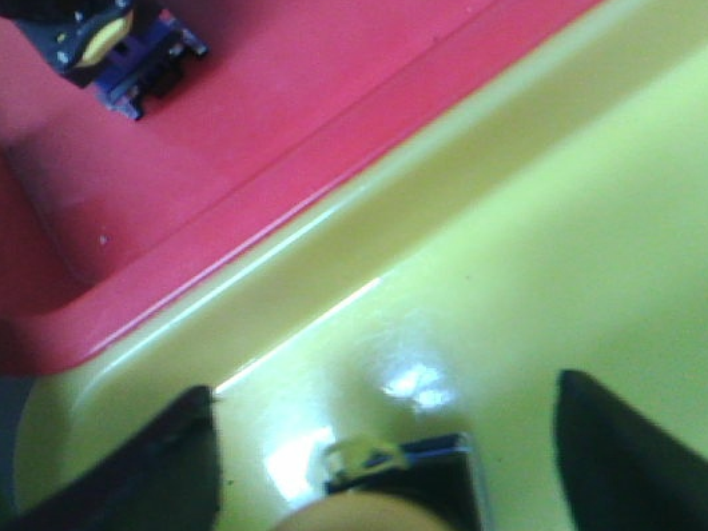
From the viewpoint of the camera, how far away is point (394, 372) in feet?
0.553

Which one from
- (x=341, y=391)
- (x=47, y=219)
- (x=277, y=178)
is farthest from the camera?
(x=47, y=219)

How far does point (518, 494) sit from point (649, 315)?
5.3 cm

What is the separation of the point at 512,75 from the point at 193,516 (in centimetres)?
10.6

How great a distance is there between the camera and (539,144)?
0.160m

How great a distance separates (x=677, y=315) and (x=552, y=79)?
0.211 feet

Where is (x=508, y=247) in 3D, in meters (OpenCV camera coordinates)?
(0.039, -0.005, 0.166)

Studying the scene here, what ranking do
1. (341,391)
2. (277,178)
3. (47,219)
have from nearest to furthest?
(277,178)
(341,391)
(47,219)

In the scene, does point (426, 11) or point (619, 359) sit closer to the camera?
point (619, 359)

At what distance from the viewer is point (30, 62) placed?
20.4 centimetres

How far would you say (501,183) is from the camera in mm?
165

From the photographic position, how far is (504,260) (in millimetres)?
166

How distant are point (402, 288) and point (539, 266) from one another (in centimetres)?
3.5

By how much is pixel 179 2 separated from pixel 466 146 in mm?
104

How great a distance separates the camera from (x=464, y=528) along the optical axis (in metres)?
0.125

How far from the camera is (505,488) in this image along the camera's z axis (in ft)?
0.522

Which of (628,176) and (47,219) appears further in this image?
(47,219)

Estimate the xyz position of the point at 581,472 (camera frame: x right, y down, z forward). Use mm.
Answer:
(35, 32, 101)

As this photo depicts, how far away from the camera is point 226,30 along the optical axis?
19.2 centimetres

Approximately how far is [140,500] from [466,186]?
10.5cm

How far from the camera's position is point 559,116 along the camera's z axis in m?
0.155

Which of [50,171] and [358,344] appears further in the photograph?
[50,171]

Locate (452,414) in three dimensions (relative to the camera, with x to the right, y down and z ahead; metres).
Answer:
(0.024, 0.037, 0.164)
